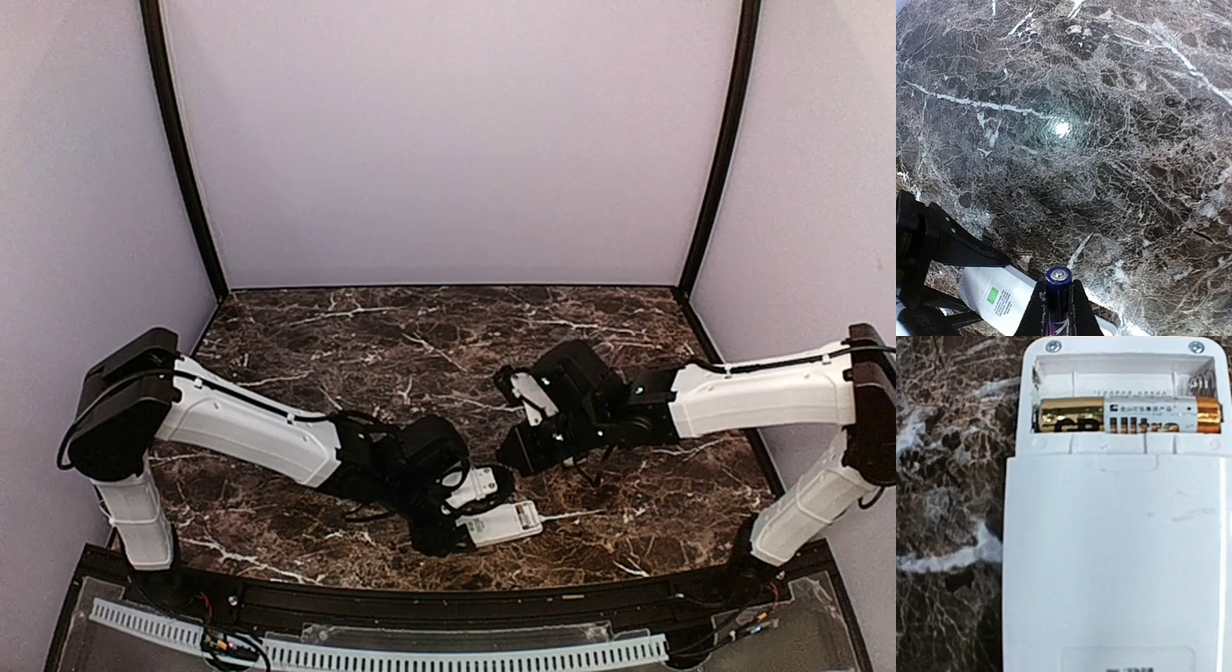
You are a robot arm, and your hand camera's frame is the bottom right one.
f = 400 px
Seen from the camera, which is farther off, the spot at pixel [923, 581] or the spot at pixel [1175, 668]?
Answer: Between the spot at pixel [923, 581] and the spot at pixel [1175, 668], the one lying at greater depth is the spot at pixel [923, 581].
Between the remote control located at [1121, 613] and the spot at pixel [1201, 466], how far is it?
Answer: The vector from the spot at pixel [1201, 466] to the remote control located at [1121, 613] has a length of 3.5 cm.
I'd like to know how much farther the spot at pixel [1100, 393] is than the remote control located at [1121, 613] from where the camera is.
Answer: The distance from the camera to the spot at pixel [1100, 393] minus the distance to the remote control located at [1121, 613] comes out to 2.0 cm.
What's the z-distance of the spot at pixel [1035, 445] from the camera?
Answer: The estimated depth of the spot at pixel [1035, 445] from the camera is 8.7 cm.
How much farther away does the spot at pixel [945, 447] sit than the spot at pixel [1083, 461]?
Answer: With the spot at pixel [1083, 461] set to zero depth, the spot at pixel [945, 447] sits at 2.8 cm.
